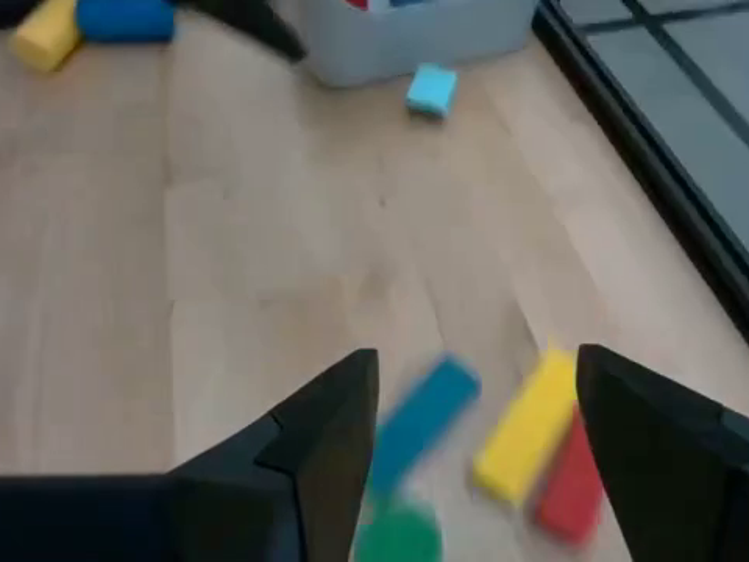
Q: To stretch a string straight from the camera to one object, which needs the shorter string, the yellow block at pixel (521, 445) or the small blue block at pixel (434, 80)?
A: The yellow block
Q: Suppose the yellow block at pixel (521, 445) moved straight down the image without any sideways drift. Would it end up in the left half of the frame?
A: No
